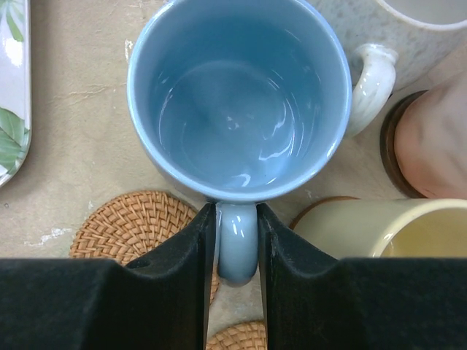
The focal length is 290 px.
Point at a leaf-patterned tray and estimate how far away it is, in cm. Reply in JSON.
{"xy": [15, 38], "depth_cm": 18.9}
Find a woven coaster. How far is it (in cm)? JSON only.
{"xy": [133, 222], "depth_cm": 18.8}
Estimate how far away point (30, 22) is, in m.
0.188
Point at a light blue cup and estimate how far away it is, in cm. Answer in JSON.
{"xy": [241, 89], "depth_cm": 18.1}
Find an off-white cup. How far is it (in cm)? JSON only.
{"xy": [351, 227], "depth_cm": 12.8}
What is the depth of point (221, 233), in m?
0.119
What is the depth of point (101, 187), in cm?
19.2
